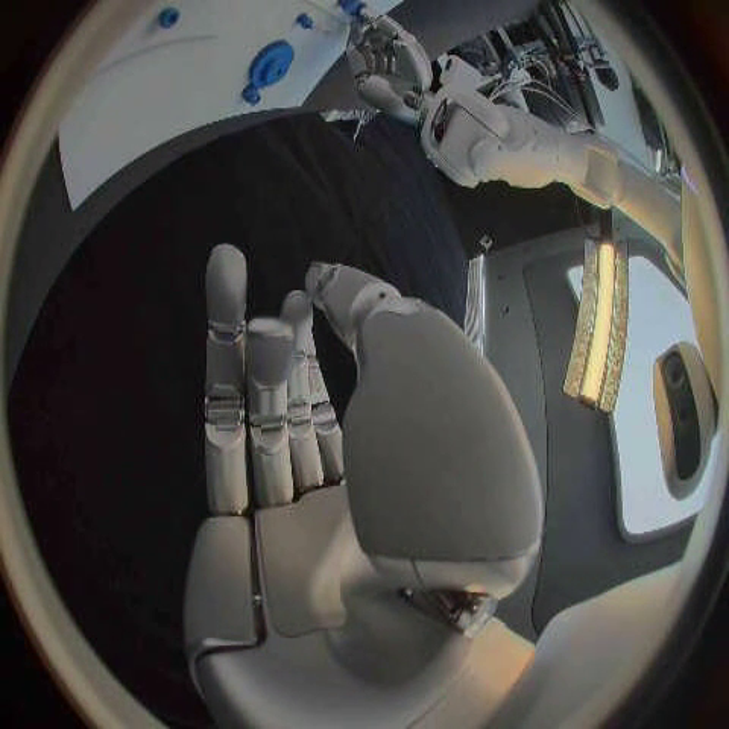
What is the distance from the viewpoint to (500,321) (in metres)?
1.788

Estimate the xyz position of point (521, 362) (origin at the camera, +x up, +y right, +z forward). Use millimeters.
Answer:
(4, 1407, 1446)

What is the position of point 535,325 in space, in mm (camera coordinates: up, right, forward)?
(276, 1636, 1474)

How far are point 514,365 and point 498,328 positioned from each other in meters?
0.403

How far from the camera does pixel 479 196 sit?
6.320ft

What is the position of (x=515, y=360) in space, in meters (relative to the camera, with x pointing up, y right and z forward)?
(0.015, 1.378, 1.496)

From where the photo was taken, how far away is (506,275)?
1.971 m

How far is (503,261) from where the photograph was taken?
2.091 metres

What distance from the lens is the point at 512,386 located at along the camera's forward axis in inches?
55.84

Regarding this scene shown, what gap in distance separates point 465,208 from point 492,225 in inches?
16.07

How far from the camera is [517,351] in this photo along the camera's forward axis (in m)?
1.519

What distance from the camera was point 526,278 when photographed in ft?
5.726

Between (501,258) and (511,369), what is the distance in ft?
4.564

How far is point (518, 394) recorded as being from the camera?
1.356m

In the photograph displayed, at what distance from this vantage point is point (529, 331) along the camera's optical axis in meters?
1.496
